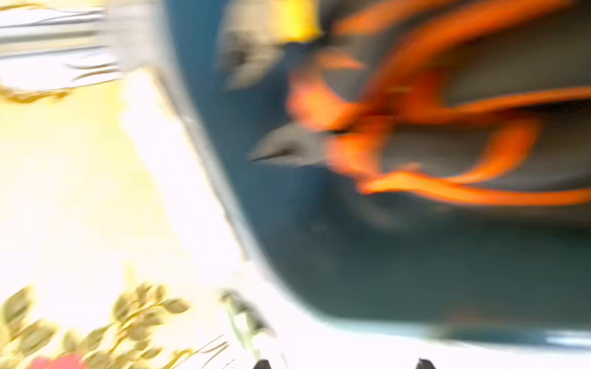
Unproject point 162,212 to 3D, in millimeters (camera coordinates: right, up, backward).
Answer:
(-196, -39, -543)

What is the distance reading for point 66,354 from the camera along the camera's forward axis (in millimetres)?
474

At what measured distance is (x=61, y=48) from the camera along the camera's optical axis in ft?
1.615

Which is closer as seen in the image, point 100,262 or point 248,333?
point 248,333

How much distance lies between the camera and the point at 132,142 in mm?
536

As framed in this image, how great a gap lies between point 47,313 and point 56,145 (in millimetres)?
200

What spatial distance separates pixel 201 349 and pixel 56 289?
21.3cm

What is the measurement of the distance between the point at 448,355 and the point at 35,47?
1.866 ft

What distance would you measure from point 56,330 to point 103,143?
234 mm

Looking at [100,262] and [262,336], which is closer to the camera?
[262,336]

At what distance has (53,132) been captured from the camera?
0.490 meters

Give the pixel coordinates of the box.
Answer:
[419,279]

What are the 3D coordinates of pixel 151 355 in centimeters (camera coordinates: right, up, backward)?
(-20.4, -23.2, -52.2)

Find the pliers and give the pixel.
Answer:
(444, 100)

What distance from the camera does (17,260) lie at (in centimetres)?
45.8

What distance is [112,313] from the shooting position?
50.1cm

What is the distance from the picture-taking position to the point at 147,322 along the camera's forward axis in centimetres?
52.2

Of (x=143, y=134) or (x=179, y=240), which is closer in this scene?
(x=143, y=134)

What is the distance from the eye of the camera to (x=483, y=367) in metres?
0.163
